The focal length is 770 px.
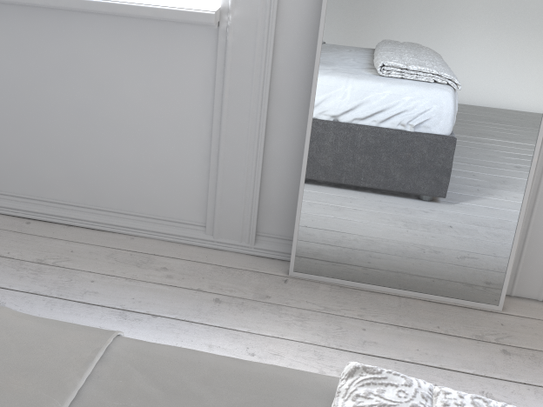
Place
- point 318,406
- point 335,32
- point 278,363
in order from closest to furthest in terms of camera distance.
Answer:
1. point 318,406
2. point 278,363
3. point 335,32

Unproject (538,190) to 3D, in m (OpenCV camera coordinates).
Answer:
(0.80, -0.04, 2.41)

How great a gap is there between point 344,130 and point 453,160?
33 centimetres

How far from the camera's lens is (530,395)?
2.11 m

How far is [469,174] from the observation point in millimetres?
2341

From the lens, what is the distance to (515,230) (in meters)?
2.38

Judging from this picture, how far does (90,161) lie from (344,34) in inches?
38.6

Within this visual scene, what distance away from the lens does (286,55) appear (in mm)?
2378

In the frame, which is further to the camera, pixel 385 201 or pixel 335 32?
pixel 385 201

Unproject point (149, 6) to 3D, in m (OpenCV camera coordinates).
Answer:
(-0.37, -0.59, 2.29)

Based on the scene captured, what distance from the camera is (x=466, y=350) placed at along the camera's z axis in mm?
2259

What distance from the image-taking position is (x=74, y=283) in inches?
93.1

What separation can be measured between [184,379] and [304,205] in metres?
1.33

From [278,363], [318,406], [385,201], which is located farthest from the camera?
[385,201]

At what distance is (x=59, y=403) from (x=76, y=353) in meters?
0.12

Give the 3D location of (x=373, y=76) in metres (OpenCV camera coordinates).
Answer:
(0.30, -0.37, 2.28)

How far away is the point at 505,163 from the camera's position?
2316 millimetres

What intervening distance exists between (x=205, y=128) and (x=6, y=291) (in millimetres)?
814

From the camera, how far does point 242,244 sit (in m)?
2.64

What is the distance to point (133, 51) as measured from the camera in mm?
2448

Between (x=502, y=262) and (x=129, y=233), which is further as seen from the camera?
(x=129, y=233)

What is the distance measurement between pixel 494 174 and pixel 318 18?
70 centimetres

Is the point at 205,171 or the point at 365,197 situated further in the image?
the point at 205,171
